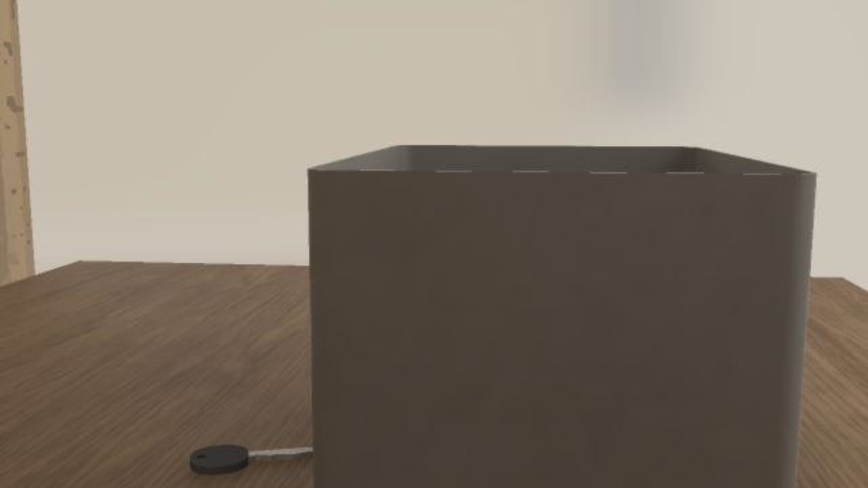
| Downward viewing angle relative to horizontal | 9 degrees |
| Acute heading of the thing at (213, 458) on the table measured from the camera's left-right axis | 11 degrees |
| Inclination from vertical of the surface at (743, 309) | 0 degrees |
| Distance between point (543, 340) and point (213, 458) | 16cm |
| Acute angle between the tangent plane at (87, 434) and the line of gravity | 90 degrees |
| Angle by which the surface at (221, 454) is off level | 0 degrees |
